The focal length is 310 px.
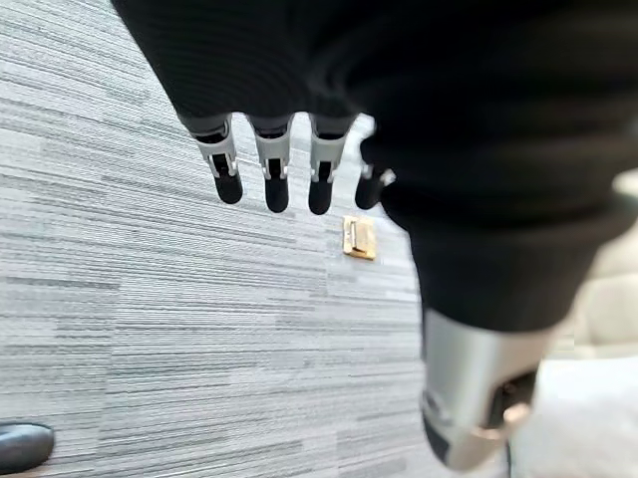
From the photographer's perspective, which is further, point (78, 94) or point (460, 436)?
point (78, 94)

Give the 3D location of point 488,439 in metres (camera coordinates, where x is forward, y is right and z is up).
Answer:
(0.076, 0.039, -0.044)

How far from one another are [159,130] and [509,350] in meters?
0.70

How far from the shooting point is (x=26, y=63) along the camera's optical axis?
51.6 cm

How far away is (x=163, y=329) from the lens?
55.1 cm

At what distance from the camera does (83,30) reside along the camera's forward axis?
570mm

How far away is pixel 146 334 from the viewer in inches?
21.08

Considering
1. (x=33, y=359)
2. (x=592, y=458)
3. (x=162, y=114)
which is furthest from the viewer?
(x=592, y=458)

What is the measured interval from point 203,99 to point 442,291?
8.2 centimetres

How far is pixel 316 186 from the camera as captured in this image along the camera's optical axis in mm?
179

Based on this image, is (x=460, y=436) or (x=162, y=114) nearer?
(x=460, y=436)

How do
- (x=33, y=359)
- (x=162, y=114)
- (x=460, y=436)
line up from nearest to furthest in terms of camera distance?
(x=460, y=436) → (x=33, y=359) → (x=162, y=114)

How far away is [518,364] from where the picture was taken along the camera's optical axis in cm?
6.3

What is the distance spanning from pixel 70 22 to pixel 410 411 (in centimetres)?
109.3

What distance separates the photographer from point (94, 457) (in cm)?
46.9

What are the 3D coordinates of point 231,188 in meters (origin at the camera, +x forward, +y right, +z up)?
(0.181, -0.054, 0.040)

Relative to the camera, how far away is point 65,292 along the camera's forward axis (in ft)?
1.61

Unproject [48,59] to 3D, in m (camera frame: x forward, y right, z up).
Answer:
(0.534, -0.480, 0.344)

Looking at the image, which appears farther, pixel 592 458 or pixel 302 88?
pixel 592 458

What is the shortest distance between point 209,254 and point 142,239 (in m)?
0.12

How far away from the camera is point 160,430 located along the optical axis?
0.52 meters

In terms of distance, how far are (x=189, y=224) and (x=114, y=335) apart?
0.749 feet

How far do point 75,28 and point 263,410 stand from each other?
2.612 ft
